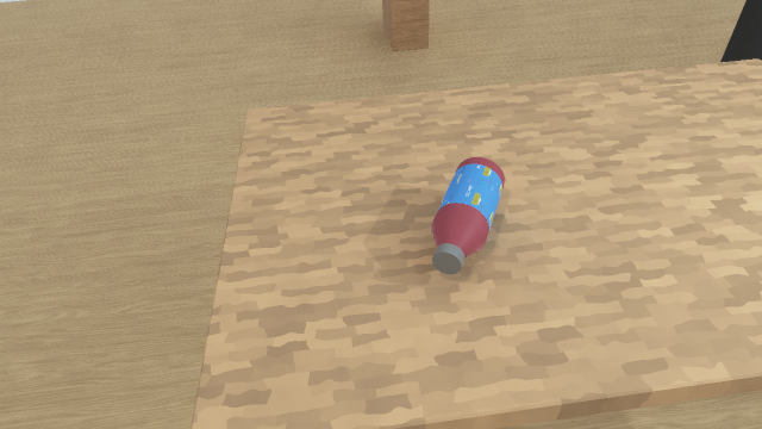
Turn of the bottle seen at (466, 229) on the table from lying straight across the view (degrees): 69°
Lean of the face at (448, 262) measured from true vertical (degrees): 0°
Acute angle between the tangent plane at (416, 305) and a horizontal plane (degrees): 0°
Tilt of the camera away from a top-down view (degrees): 50°
